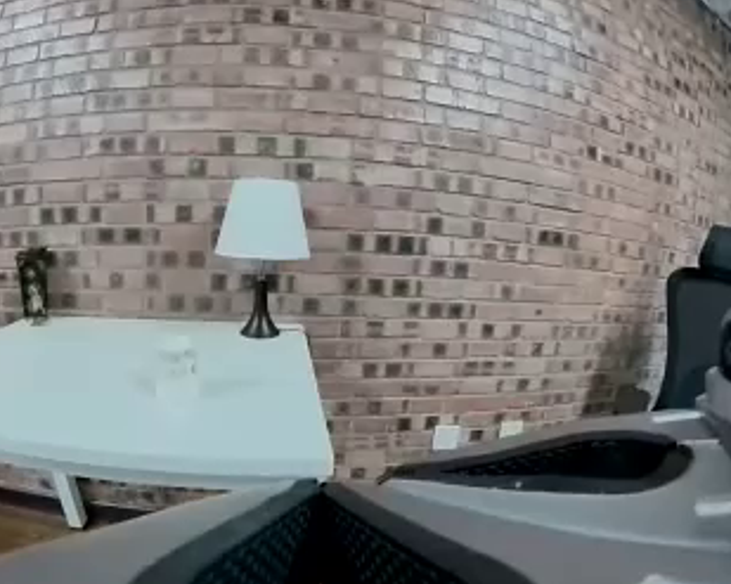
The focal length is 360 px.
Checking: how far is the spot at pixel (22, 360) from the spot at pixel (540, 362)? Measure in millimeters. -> 1451 millimeters.
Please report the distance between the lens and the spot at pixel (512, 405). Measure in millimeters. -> 1187 millimeters.
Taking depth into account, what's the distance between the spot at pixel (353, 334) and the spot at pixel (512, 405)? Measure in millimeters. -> 637 millimeters.
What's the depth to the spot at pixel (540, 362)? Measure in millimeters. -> 1186 millimeters.
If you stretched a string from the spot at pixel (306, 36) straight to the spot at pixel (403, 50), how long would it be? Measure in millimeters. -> 272 millimeters.
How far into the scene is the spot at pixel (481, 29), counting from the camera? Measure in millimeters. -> 963 millimeters.
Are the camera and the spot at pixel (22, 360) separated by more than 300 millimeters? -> Yes.
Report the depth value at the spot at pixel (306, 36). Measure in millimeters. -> 852 millimeters.
